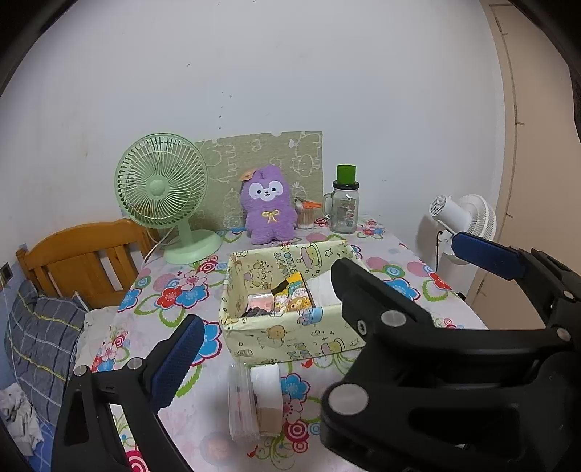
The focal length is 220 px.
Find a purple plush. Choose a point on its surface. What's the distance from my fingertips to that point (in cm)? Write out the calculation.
Where the fingertips would meet: at (292, 312), depth ≈ 13.1 cm
Purple plush: at (265, 199), depth ≈ 56.8 cm
Forward = object depth − fingertip depth = 56.8 − 13.1 = 43.7 cm
Right of the fingertips ≈ -7.1 cm
Down from the fingertips ≈ -17.8 cm
Straight-line distance = √(forward² + right² + down²) = √(43.7² + (-7.1)² + (-17.8)²) = 47.7 cm
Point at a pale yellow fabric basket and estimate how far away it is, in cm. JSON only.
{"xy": [307, 333], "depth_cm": 24.8}
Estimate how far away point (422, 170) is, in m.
0.723
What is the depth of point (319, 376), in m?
0.261
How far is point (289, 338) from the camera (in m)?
0.246
